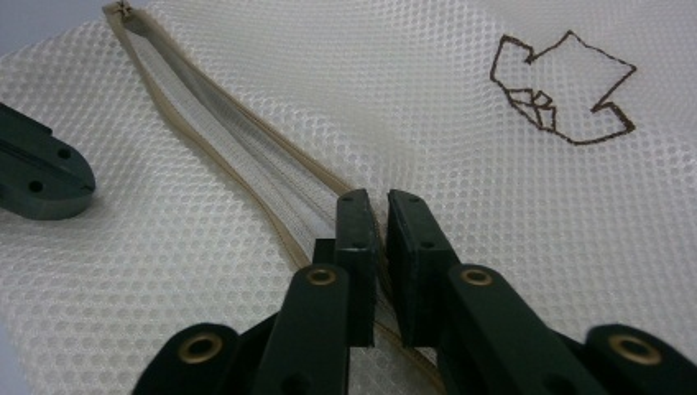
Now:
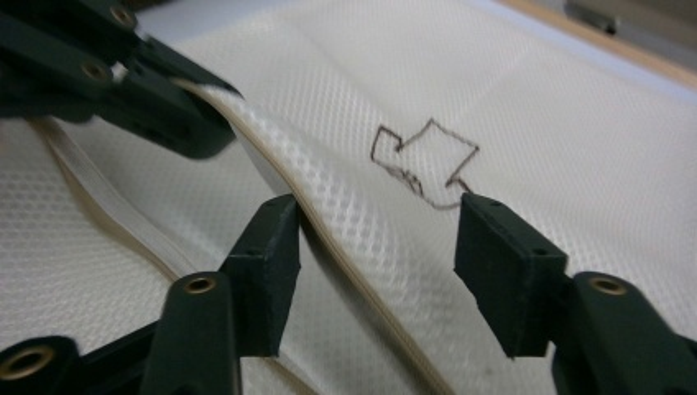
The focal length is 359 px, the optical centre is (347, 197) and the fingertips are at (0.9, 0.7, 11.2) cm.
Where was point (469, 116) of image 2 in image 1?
[621, 28]
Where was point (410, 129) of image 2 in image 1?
[543, 39]
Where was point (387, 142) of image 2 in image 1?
[513, 54]
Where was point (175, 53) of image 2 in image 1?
out of view
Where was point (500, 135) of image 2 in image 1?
[665, 53]
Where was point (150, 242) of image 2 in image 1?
[239, 167]
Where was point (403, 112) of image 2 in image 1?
[533, 20]
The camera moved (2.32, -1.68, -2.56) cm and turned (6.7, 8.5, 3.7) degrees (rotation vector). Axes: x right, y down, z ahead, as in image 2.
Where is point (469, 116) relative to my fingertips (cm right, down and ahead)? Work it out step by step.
In image 1: (621, 28)
Lens distortion: small
With the camera's turn undone = (621, 28) rotated by (-6.7, -8.5, -3.7) degrees = (527, 76)
Parallax in x = 527 - 469 = 58 px
Pixels from centre = 527 - 347 = 180 px
Depth = (focal length * move right - pixels from centre * move ahead) / parallax = (359 * 2.32 - 180 * (-2.56)) / 58 = (832.88 - (-460.8)) / 58 = 1293.68 / 58 = 22.3 cm
Right of the camera = (x - centre x) * depth / focal length = (469 - 347) * 22.3 / 359 = 7.6 cm
Down from the camera = (y - centre y) * depth / focal length = (116 - 197) * 22.3 / 359 = -5.0 cm
Offset = (right, down, depth) - fingertips = (7.6, -5.0, 22.3) - (0.9, 0.7, 11.2) = (6.7, -5.7, 11.1) cm
Between the fingers? no
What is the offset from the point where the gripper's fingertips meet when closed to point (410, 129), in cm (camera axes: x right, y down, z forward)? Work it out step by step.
In image 1: (543, 39)
Lens distortion: small
With the camera's turn undone = (543, 39) rotated by (-6.7, -8.5, -3.7) degrees = (464, 86)
Parallax in x = 464 - 410 = 54 px
Pixels from centre = 464 - 347 = 117 px
Depth = (focal length * move right - pixels from centre * move ahead) / parallax = (359 * 2.32 - 117 * (-2.56)) / 54 = (832.88 - (-299.52)) / 54 = 1132.4 / 54 = 21.0 cm
Right of the camera = (x - centre x) * depth / focal length = (410 - 347) * 21.0 / 359 = 3.7 cm
Down from the camera = (y - centre y) * depth / focal length = (129 - 197) * 21.0 / 359 = -4.0 cm
Offset = (right, down, depth) - fingertips = (3.7, -4.0, 21.0) - (0.9, 0.7, 11.2) = (2.8, -4.7, 9.8) cm
Between the fingers? no
